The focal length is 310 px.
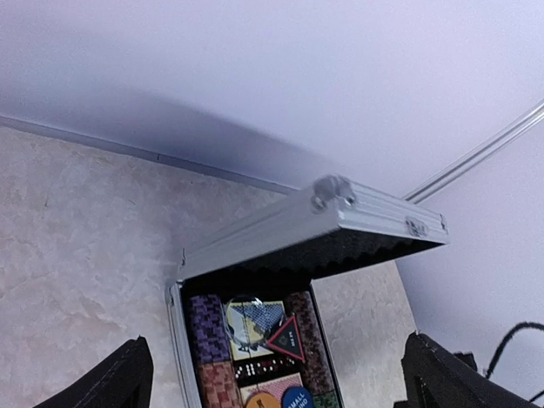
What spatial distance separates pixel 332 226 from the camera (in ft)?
0.528

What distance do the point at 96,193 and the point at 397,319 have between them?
1.973ft

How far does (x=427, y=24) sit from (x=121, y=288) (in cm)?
47.0

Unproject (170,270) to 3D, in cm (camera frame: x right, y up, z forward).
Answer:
(-11.6, -7.5, 33.4)

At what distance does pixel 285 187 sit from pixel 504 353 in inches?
24.70

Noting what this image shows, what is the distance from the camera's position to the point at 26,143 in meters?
0.277

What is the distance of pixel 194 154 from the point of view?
44.1 centimetres

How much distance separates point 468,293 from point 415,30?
0.592 m

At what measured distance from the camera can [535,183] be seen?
51.8cm

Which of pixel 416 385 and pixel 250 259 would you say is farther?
pixel 250 259

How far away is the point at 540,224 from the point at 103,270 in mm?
801

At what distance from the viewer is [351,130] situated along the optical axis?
0.476 metres

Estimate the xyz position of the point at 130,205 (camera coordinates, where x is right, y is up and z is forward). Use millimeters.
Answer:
(-168, -2, 341)

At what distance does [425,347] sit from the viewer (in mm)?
78

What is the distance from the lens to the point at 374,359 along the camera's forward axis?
0.477m

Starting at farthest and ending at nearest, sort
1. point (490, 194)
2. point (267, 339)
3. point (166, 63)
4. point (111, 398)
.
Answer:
point (490, 194), point (267, 339), point (166, 63), point (111, 398)

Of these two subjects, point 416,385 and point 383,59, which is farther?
point 383,59

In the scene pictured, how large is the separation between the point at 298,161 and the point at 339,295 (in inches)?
9.45

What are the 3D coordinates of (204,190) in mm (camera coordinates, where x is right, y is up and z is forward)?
(-95, 19, 431)

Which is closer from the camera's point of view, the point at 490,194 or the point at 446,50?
the point at 446,50

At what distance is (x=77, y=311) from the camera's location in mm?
240

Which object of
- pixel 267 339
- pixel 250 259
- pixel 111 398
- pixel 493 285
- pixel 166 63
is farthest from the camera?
pixel 493 285

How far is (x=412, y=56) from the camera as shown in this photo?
13.83 inches
